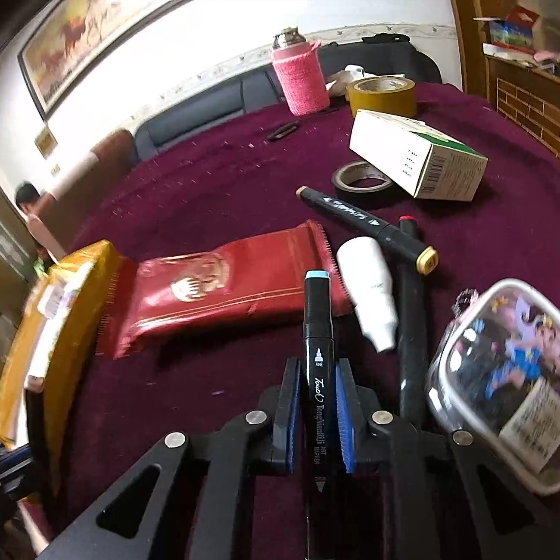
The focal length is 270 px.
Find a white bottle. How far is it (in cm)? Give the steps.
Position in the image: (362, 263)
Edges: (352, 301), (391, 286)
Apparent size = sqrt((391 - 352)^2 + (301 - 286)^2) = 42 px
Real size ≈ 2.3 cm
Distance from the camera = focal length * real size / apparent size = 270 * 2.3 / 42 = 14.8 cm
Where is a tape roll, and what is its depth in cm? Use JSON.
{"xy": [383, 94], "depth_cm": 27.8}
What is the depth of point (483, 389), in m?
0.089
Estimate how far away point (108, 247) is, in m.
0.237
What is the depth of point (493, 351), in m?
0.093
